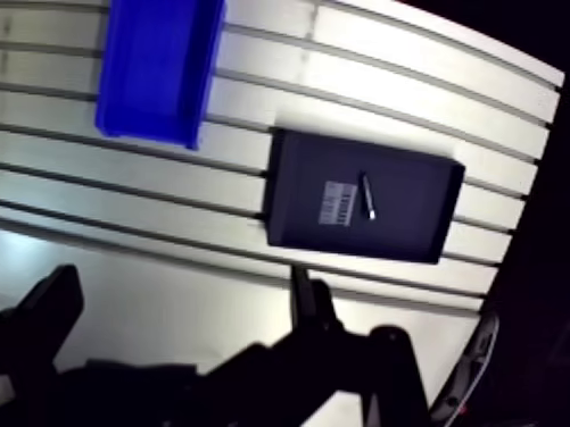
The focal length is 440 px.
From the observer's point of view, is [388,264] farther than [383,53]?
Yes

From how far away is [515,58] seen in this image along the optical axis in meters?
0.446

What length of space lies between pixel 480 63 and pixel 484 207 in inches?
7.08

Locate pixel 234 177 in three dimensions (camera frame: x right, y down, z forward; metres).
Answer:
(-0.055, -0.040, 0.482)

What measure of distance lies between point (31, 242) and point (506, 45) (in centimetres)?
62.8

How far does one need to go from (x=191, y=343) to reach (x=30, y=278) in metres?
0.236

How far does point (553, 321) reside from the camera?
172.2 centimetres

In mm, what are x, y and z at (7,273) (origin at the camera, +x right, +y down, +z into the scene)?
(-371, 79, 495)

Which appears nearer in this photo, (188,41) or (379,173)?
(188,41)

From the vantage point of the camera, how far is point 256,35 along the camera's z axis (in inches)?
17.06

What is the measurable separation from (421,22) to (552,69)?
0.620 feet

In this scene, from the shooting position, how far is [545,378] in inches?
73.00

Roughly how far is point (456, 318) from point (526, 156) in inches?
9.42

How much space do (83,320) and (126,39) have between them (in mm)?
364

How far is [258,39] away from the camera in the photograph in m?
0.430

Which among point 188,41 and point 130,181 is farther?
point 130,181

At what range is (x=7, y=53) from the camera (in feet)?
1.339

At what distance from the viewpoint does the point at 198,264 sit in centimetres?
51.8

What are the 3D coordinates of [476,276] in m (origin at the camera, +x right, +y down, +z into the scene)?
(0.261, 0.084, 0.550)

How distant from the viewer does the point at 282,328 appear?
54.8cm

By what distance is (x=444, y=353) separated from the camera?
58.1 cm
